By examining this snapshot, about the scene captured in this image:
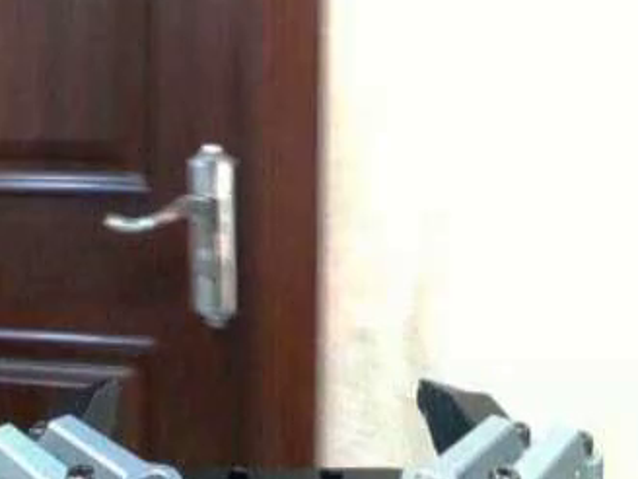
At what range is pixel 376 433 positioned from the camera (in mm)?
593

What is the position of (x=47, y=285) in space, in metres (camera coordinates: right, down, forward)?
(-0.310, 0.039, 0.691)

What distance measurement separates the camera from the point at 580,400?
23.00 inches

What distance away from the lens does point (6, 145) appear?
0.672 metres

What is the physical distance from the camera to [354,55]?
1.823 feet

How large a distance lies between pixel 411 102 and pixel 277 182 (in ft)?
0.417

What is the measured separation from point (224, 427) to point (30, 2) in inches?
16.22

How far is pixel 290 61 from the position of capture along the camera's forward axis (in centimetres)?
54.1

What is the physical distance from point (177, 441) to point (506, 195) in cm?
40.1

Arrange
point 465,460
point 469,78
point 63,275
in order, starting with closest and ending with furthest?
point 465,460
point 469,78
point 63,275

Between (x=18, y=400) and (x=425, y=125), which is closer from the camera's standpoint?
(x=425, y=125)

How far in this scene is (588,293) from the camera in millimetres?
573

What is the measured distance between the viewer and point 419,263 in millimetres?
574

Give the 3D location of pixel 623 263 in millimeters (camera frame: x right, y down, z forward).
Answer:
(252, 14, 570)

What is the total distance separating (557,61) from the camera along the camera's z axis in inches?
21.73

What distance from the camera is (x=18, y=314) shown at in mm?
696

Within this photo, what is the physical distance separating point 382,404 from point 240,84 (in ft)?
0.858

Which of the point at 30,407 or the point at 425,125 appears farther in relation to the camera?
the point at 30,407

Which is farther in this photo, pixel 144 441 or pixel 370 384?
pixel 144 441

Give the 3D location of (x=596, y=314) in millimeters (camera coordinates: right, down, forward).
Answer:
(232, 46, 575)

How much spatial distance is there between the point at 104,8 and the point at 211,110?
14.4 cm

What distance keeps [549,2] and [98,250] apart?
484 millimetres

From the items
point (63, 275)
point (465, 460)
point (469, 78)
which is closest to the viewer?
point (465, 460)
